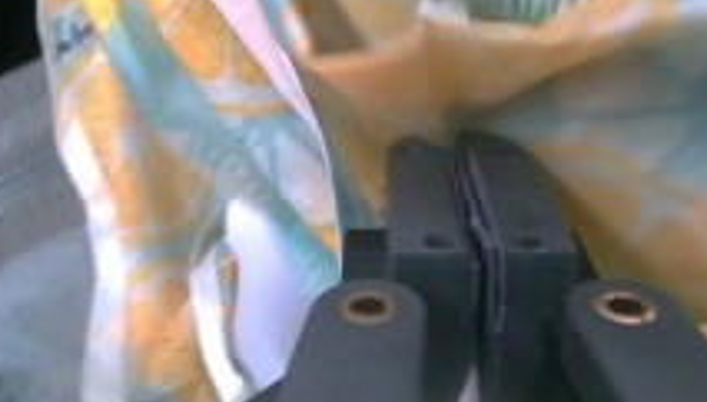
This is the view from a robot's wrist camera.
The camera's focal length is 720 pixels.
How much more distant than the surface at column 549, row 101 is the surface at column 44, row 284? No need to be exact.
about 30 cm
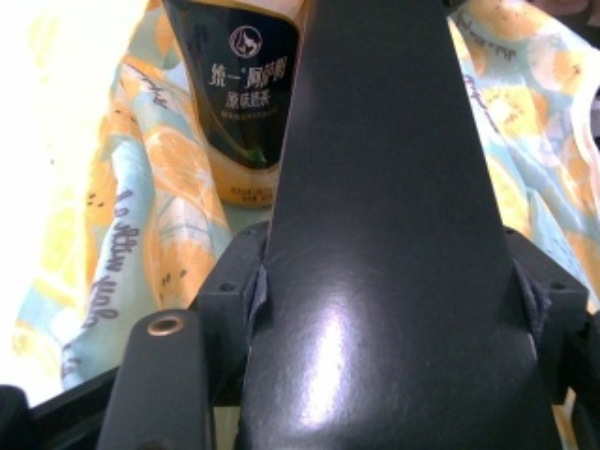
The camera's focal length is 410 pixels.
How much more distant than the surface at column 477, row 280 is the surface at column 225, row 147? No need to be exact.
about 12 cm
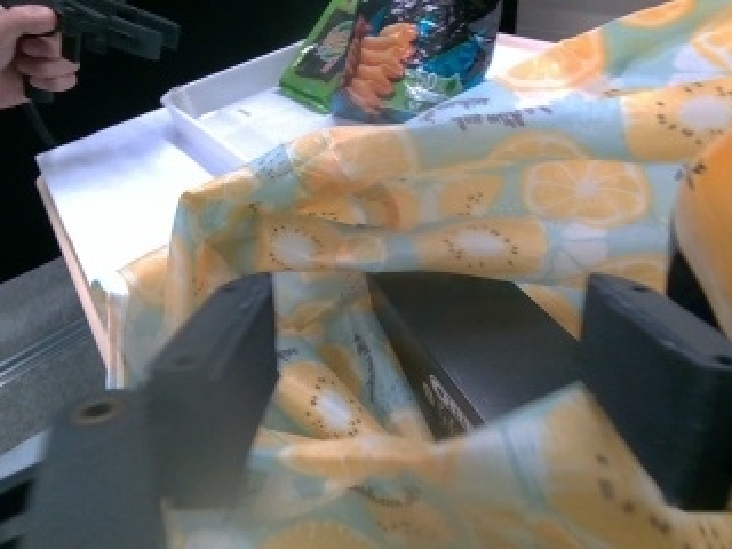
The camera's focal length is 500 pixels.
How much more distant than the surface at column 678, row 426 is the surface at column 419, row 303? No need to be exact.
about 13 cm
